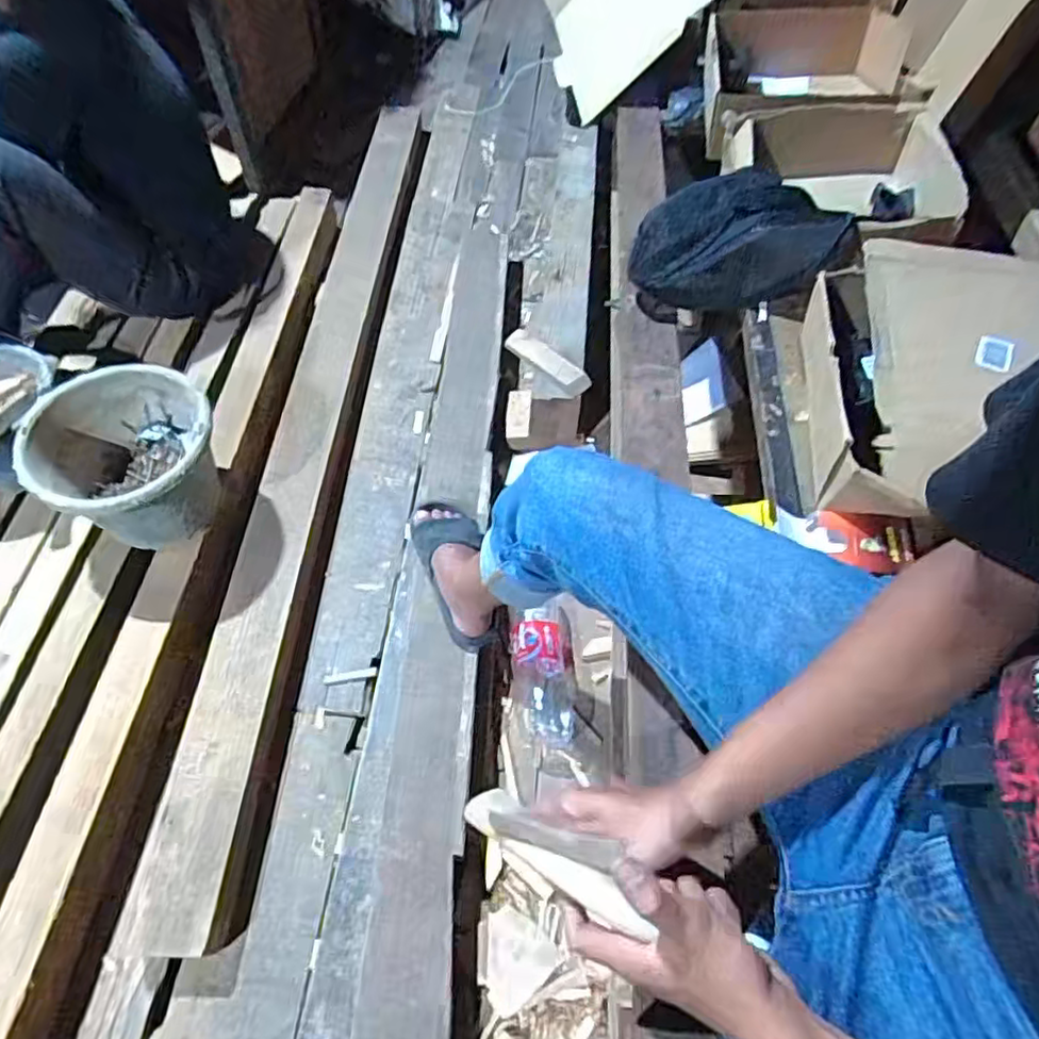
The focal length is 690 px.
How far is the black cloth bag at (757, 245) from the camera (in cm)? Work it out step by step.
Endpoints: (630, 281), (852, 214)
True size ≈ 31.0 cm
Size in the image = √((852 − 630)² + (281 − 214)²) = 232 px
Depth = focal length × true size ÷ size in the image = 690 × 31.0 ÷ 232 = 92.2 cm
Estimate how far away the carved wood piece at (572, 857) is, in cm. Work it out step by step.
Endpoints: (475, 796), (657, 938)
True size ≈ 16.8 cm
Size in the image = √((657 − 475)² + (938 − 796)²) = 231 px
Depth = focal length × true size ÷ size in the image = 690 × 16.8 ÷ 231 = 50.2 cm
